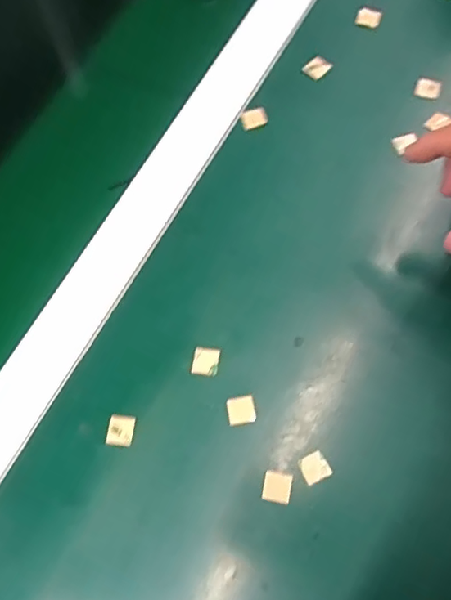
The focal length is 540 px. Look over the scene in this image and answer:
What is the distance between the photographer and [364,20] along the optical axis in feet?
1.477

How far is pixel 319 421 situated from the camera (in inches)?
12.29

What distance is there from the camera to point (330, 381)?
32.0 centimetres

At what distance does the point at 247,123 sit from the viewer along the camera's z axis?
16.15 inches

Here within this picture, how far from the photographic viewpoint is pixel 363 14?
450mm

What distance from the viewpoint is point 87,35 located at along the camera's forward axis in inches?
35.40

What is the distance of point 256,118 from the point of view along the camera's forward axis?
1.339 feet

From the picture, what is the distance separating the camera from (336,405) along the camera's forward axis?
315 millimetres
